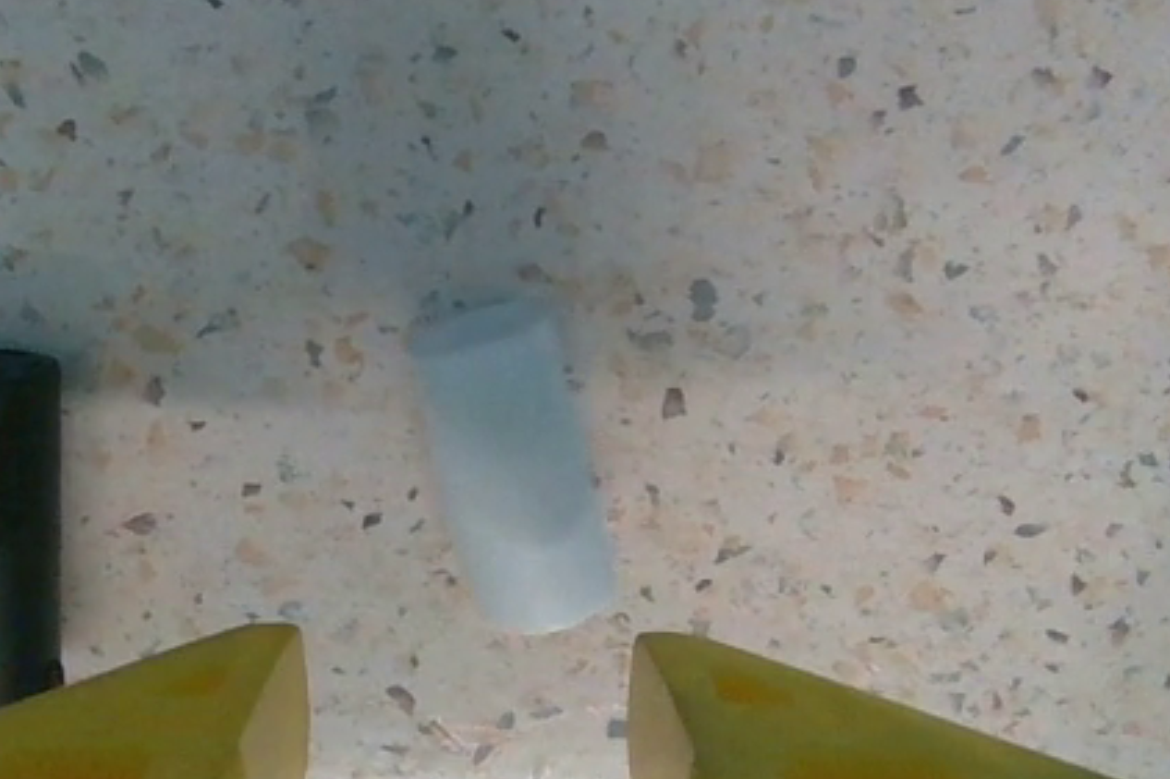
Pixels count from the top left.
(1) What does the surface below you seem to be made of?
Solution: Speckled stone, like terrazzo.
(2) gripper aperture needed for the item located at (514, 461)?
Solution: 0.6 in.
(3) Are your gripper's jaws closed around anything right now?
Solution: No, the jaws are open with nothing held between them.
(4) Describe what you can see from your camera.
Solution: A pale, roughly cylindrical object lies on a light surface speckled with tan and dark flecks. Two yellowish gripper fingers reach in from the bottom corners, and part of a dark object shows at the left edge. A soft shadow falls across the upper part of the view.
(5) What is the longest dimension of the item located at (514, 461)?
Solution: 1.5 in.
